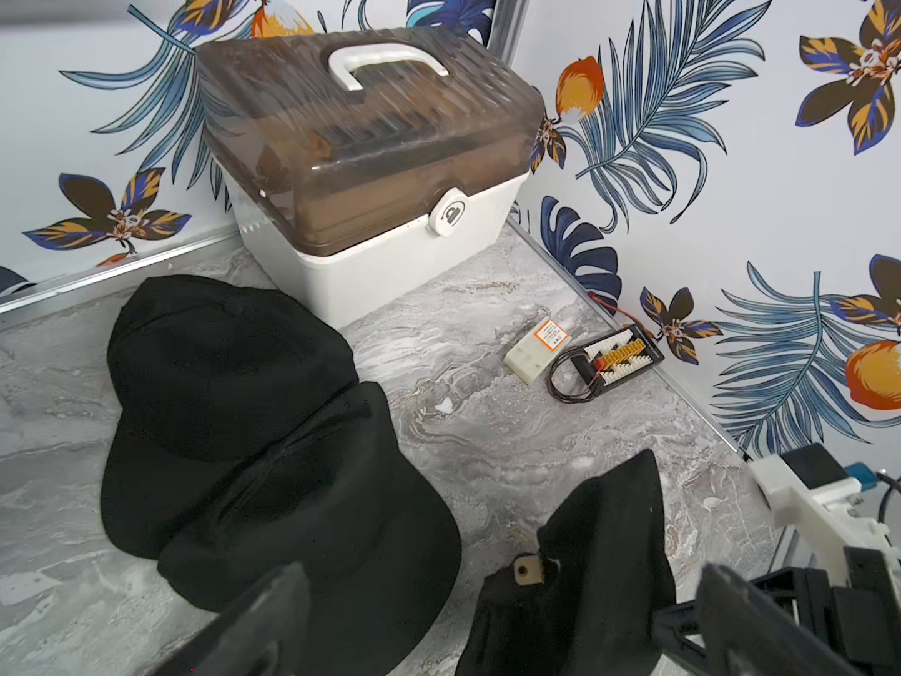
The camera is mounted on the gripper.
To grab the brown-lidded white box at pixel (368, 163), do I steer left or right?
Left, I think.
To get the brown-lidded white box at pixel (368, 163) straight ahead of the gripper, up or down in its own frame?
Move up.
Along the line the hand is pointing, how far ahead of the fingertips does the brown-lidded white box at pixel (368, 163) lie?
0.330m.
